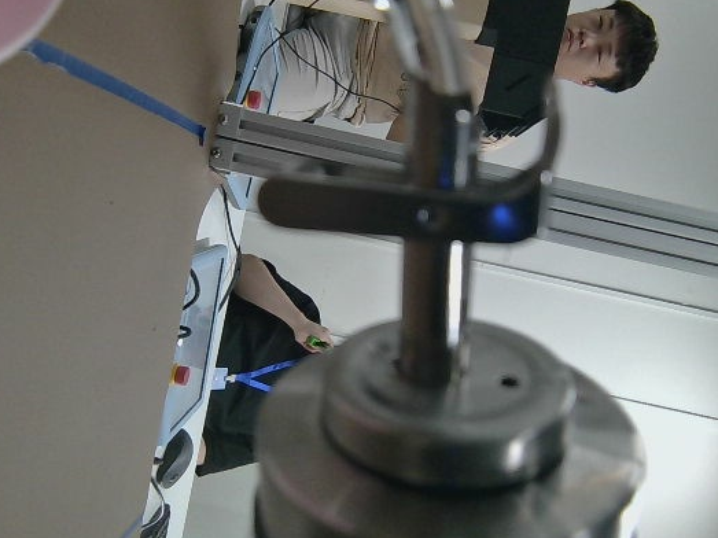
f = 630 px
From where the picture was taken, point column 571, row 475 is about 0.140 m away.
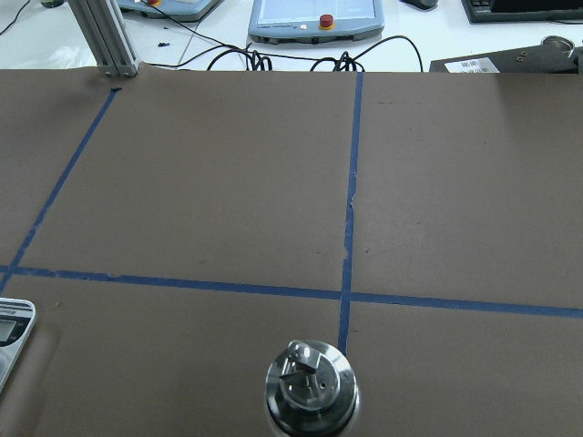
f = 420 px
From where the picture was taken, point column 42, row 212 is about 0.549 m away.
